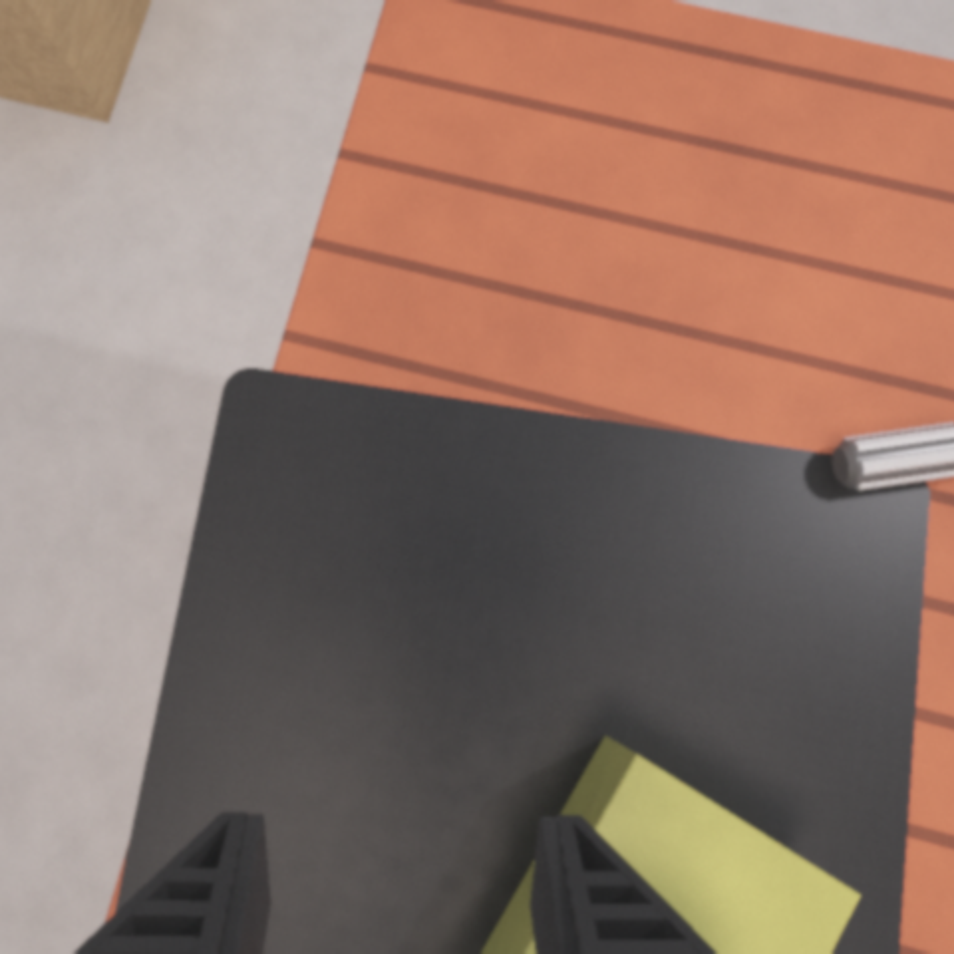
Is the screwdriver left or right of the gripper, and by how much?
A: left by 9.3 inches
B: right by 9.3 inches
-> B
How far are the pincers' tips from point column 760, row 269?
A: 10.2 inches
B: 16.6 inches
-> B
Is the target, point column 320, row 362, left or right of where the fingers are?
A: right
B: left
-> B
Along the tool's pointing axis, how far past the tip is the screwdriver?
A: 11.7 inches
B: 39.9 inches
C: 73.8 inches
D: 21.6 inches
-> A
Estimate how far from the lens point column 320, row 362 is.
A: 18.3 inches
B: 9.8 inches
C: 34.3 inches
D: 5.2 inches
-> A
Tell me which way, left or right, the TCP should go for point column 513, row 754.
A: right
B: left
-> A
